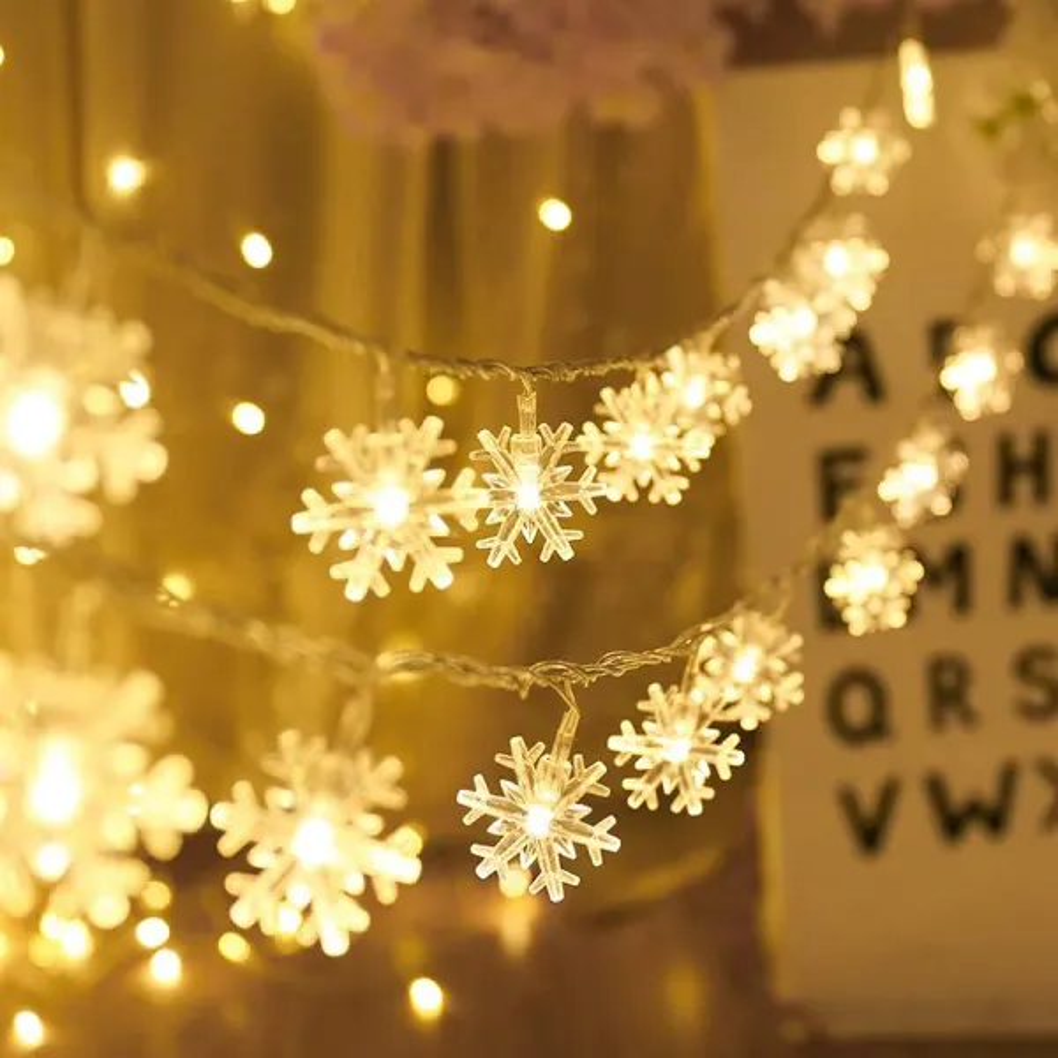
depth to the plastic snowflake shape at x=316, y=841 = 38 centimetres
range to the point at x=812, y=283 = 52 centimetres
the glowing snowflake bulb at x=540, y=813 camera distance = 41 centimetres
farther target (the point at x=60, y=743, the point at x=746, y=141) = the point at x=746, y=141
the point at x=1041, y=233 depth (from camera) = 57 centimetres
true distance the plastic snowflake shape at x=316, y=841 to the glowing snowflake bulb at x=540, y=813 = 6 centimetres
